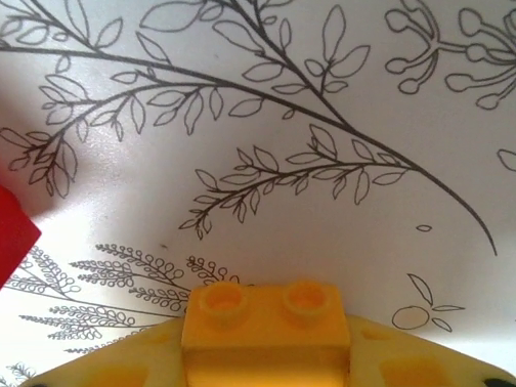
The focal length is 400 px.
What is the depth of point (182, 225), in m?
0.078
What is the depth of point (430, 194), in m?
0.075
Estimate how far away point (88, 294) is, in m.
0.087
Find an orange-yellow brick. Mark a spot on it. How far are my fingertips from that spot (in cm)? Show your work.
Where the fingertips would meet: pixel (264, 336), depth: about 9.3 cm
Orange-yellow brick: pixel (266, 348), depth: about 7.3 cm
Ahead = object depth - fingertip depth = 7.3 - 9.3 = -2.0 cm
Right of the fingertips: about 0.0 cm
Down from the fingertips: about -0.5 cm
Total distance = sqrt(ahead^2 + right^2 + down^2) = sqrt((-2.0)^2 + 0.0^2 + (-0.5)^2) = 2.1 cm
